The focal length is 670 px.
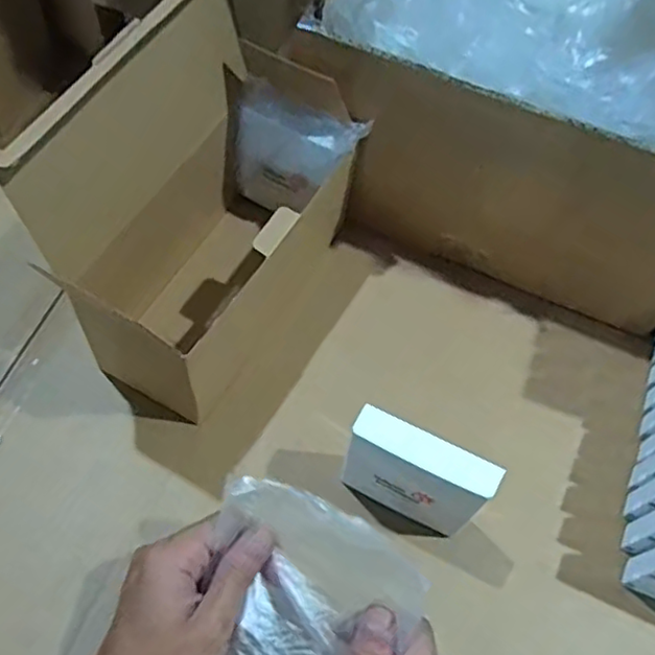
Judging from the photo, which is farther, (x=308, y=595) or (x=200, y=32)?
(x=200, y=32)

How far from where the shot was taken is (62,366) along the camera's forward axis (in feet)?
1.543

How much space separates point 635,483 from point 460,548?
5.02 inches

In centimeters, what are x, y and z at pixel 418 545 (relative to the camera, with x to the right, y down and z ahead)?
(5.9, 14.5, 43.2)

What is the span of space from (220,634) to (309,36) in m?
0.371

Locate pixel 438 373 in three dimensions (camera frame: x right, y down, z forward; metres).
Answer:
(0.080, 0.036, 0.505)

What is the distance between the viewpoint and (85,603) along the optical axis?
38.7 centimetres

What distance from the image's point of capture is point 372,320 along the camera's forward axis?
514 mm

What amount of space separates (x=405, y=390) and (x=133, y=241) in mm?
218

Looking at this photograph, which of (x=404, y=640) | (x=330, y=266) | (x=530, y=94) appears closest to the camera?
(x=404, y=640)

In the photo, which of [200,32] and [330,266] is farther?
[330,266]

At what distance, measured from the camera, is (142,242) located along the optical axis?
1.502ft

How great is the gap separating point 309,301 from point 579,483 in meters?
0.235

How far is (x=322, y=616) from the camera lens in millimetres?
339

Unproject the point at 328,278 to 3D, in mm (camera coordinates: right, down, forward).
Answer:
(-1, -36, 544)

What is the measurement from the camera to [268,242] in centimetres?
43.5

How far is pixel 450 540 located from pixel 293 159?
0.291 metres

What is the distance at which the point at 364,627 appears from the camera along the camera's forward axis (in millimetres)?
326

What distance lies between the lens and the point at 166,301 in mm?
521

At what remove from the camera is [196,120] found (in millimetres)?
467

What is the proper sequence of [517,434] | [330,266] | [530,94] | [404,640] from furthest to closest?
[330,266] > [517,434] > [530,94] > [404,640]

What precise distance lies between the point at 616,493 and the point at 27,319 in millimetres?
442

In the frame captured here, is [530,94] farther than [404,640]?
Yes
